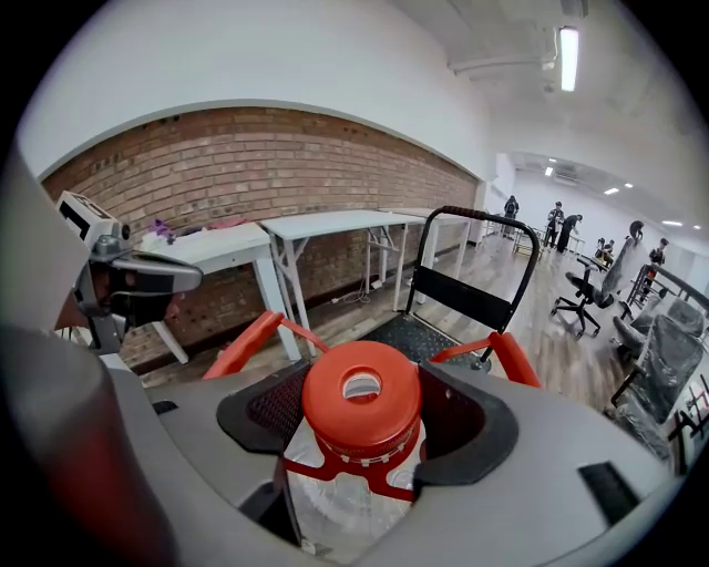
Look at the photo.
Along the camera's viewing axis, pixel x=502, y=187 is 10.7 feet out.
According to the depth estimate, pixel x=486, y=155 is 7.2 feet from the camera.
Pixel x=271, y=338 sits 3.5 feet from the camera.
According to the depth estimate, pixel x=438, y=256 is 8.2 feet from the camera.
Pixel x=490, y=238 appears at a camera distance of 13.0 feet.
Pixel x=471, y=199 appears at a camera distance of 8.8 feet.
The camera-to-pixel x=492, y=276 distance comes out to 6.3 feet.
